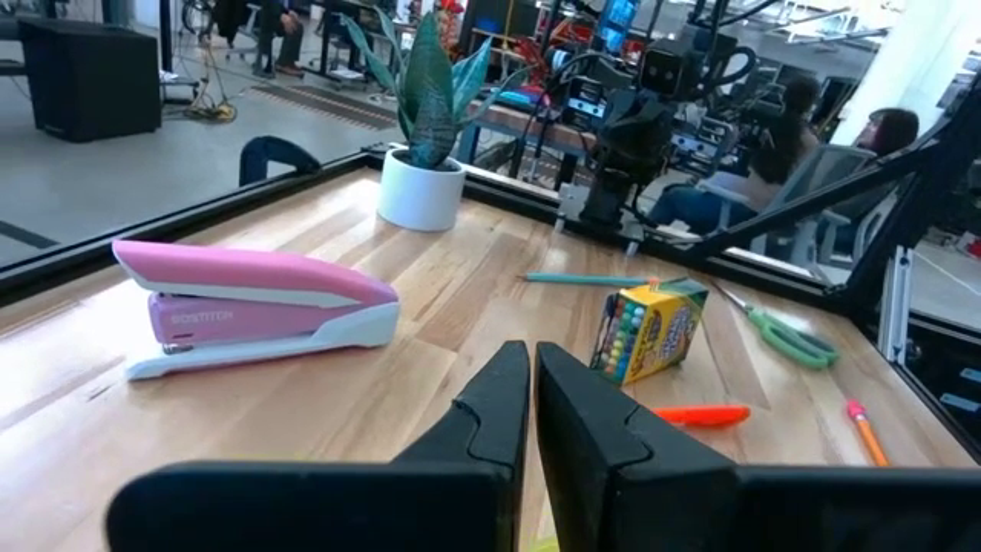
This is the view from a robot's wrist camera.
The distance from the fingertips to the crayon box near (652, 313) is 30.4 cm.
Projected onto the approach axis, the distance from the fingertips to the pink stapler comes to 18.9 cm.
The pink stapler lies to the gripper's left.
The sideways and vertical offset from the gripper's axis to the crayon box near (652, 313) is 11.4 cm to the right and 10.3 cm down.
